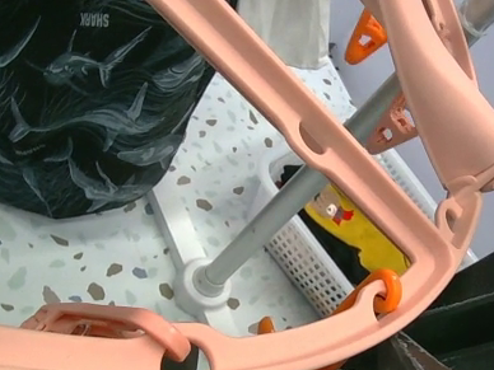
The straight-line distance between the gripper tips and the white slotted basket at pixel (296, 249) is 43.3 centimeters.
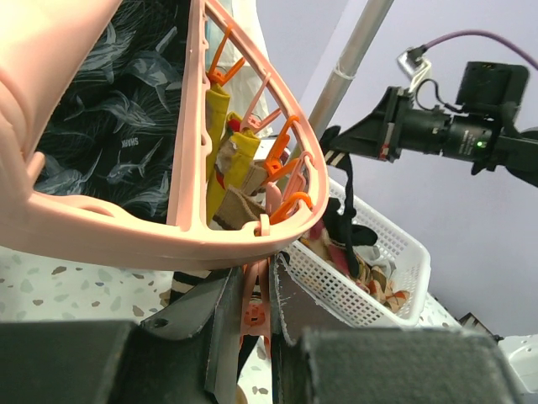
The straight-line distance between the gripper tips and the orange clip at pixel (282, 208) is 3.6 centimeters.
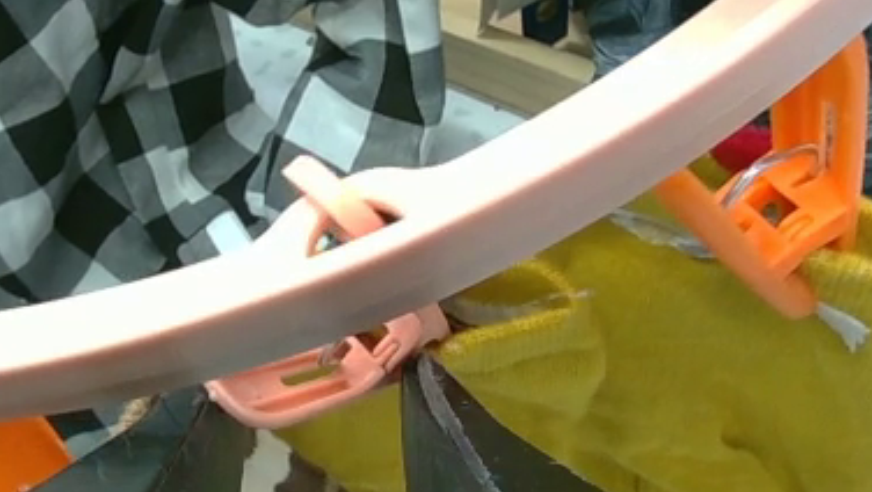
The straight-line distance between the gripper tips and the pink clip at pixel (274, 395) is 2.8 centimeters.
